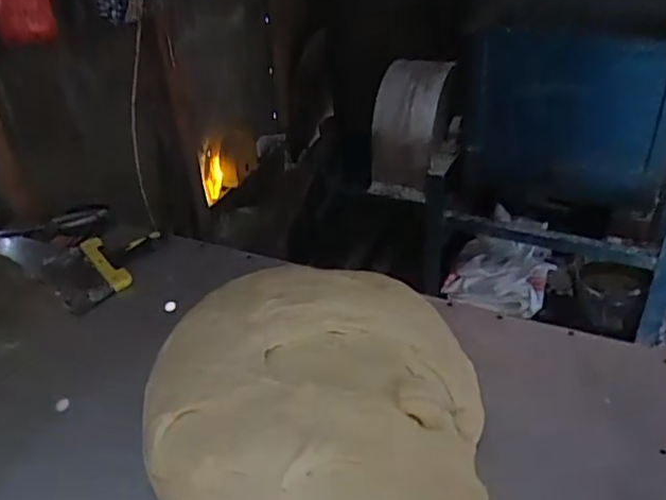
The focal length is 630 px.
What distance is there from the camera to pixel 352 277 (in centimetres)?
86.6

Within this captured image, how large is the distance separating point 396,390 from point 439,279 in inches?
64.17

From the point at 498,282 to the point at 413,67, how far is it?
2.479ft

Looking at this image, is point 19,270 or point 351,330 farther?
point 19,270

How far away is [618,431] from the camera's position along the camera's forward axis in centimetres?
77.2

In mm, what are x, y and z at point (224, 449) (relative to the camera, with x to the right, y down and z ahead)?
(-112, 205, 634)

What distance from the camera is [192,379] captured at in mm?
718

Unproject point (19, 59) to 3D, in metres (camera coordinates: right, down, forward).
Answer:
(-0.697, -0.423, 1.346)

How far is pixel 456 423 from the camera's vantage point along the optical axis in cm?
69.3

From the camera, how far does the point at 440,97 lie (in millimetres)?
1890

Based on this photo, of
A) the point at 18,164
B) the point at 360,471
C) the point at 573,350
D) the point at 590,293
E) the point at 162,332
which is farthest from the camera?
the point at 590,293

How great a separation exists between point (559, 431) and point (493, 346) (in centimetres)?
14.7

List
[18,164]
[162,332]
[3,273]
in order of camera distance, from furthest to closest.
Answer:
[18,164] > [3,273] > [162,332]

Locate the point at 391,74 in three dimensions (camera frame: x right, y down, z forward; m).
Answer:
(0.172, -0.517, 1.874)

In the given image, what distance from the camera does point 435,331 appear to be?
80.6cm

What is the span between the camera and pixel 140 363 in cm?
97.3

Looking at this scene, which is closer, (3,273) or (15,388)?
(15,388)

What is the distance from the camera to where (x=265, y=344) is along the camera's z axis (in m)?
0.724

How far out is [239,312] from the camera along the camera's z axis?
79.1 cm

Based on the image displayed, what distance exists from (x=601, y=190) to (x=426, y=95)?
553mm

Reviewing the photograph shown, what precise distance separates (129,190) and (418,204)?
0.927 m

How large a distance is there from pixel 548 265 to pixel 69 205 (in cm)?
154.9

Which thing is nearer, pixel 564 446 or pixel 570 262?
pixel 564 446
